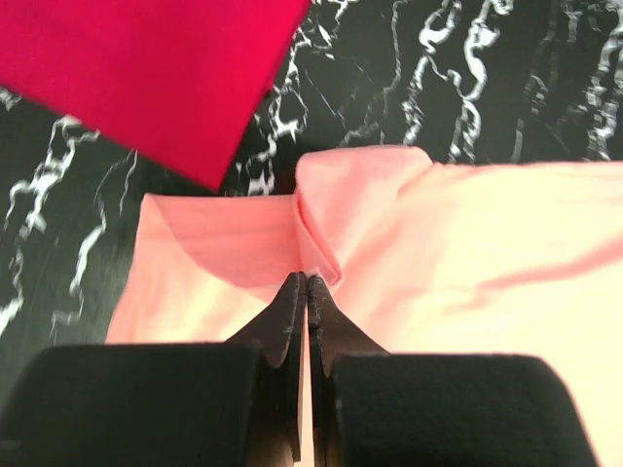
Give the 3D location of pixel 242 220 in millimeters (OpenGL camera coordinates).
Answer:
(-50, 12, -273)

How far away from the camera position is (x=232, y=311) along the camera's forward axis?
0.898 ft

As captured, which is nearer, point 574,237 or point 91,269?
point 91,269

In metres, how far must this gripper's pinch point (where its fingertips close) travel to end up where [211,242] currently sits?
0.139

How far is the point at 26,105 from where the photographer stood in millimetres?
248

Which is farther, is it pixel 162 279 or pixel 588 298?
pixel 588 298

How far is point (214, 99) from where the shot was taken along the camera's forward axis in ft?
0.841

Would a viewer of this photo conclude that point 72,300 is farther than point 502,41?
No

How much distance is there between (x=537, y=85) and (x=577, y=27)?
0.063m

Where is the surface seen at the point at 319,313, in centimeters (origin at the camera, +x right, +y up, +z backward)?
(0.2, -2.1, -10.2)

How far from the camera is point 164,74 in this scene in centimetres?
24.7

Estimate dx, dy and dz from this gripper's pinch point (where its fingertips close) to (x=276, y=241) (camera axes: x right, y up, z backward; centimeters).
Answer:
(-2.4, 1.6, -12.6)

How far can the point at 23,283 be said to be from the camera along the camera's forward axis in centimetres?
25.4

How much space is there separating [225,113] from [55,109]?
0.352 ft

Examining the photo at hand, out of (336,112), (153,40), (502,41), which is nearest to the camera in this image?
(153,40)

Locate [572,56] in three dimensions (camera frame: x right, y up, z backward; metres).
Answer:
(0.225, 0.156, -0.325)

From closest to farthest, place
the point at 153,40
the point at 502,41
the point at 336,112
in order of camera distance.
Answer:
the point at 153,40
the point at 336,112
the point at 502,41

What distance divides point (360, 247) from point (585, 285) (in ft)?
0.701

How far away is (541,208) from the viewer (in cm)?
32.5

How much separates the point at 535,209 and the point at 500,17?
16.3 cm

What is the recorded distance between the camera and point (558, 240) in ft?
1.084

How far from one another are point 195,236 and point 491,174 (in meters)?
0.241

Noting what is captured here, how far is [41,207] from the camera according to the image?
0.253 meters

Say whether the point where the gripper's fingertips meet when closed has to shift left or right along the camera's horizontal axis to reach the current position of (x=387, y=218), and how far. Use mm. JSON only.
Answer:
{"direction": "right", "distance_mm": 60}

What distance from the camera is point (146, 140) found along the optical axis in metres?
0.254

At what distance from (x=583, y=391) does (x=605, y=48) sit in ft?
1.013

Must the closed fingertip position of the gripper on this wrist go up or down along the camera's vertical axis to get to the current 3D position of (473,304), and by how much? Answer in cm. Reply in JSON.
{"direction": "down", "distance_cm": 3.6}
